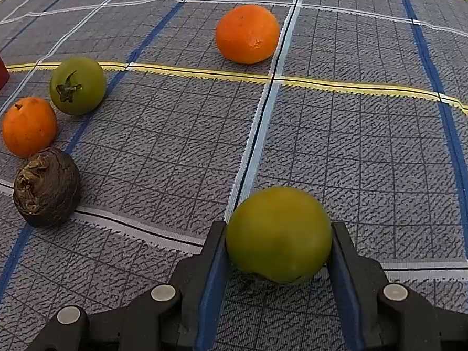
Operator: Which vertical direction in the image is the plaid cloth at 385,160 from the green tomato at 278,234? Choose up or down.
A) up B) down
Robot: A
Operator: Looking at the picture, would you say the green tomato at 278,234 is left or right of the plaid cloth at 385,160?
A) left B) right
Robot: A
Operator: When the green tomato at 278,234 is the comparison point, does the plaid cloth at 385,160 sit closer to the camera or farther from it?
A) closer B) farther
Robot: B
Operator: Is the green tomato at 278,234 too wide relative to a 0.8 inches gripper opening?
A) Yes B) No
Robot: A
